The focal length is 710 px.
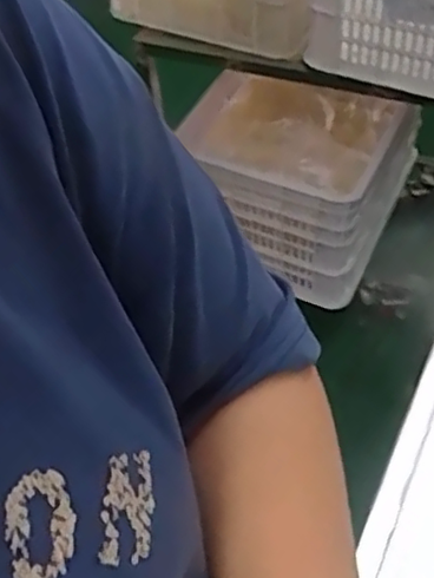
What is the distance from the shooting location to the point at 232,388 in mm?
334

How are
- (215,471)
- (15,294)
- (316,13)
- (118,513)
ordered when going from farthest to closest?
(316,13)
(215,471)
(118,513)
(15,294)

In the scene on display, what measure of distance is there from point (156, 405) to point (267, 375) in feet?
0.303

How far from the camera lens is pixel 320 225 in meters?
1.273

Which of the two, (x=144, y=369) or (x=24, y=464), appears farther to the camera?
(x=144, y=369)

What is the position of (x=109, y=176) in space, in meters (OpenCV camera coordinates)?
(-0.036, -0.038, 0.238)

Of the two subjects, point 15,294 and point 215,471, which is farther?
point 215,471

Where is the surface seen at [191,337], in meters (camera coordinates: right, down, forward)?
(-0.010, 0.019, 0.294)

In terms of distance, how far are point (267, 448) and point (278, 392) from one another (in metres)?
0.027

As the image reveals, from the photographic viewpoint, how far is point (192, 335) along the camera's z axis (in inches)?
11.60

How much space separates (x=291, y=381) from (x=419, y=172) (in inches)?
61.57

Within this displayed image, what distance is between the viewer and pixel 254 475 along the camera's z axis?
321mm

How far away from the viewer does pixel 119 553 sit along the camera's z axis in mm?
235

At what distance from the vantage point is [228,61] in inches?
47.69

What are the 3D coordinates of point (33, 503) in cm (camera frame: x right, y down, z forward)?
(-5.3, 6.2, 21.7)

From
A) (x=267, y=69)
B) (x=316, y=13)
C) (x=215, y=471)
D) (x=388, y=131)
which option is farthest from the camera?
(x=388, y=131)

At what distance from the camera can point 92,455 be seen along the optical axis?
0.747ft

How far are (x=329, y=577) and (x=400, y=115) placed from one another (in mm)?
1177

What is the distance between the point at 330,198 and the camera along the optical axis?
1.225 m

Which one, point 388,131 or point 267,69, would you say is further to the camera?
point 388,131

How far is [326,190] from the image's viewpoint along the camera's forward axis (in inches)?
48.66

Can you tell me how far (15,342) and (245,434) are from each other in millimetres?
146

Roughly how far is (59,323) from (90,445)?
0.127ft
